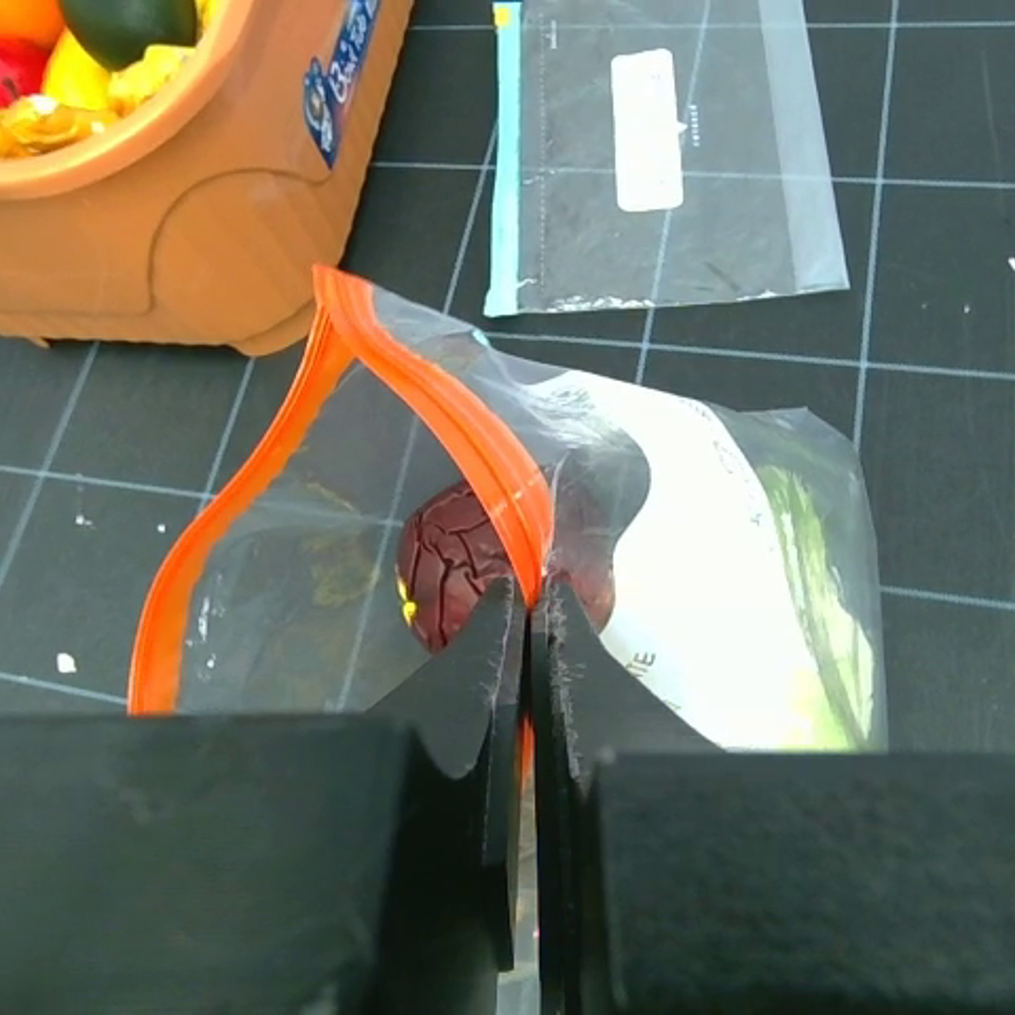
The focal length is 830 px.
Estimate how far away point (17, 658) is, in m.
0.416
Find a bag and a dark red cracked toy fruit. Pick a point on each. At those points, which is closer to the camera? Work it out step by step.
Bag: at (665, 174), depth ≈ 44.5 cm
Dark red cracked toy fruit: at (449, 559), depth ≈ 24.0 cm
Compare the depths: 24.0 < 44.5
Closer to the camera: dark red cracked toy fruit
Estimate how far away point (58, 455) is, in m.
0.455
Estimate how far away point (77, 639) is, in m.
0.414
